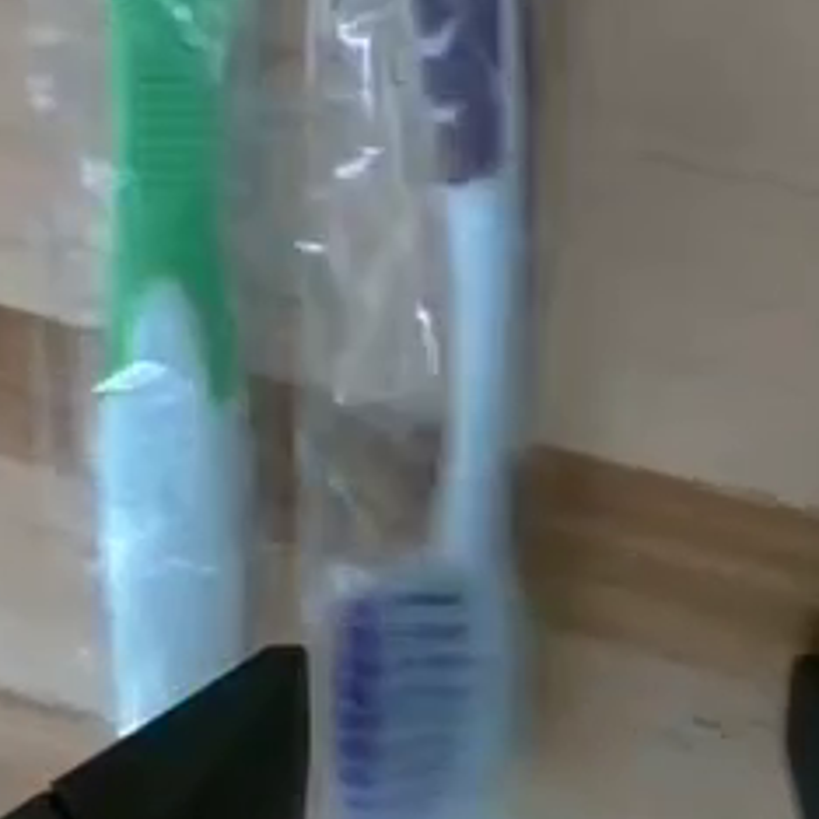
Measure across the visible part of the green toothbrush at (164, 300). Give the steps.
Physical span ≈ 1.2 cm
Edge pixels: (110, 300), (229, 300)
Span in pixels = 229 − 110 = 119 px
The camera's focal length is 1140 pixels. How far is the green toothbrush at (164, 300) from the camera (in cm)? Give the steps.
Depth = focal length × physical span ÷ span in pixels = 1140 × 1.2 ÷ 119 = 11.5 cm
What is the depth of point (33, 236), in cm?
12.2
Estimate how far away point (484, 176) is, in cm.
10.5
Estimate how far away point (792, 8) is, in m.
0.098
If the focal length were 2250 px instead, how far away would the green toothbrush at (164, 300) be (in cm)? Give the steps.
Depth = focal length × physical span ÷ span in pixels = 2250 × 1.2 ÷ 119 = 22.7 cm
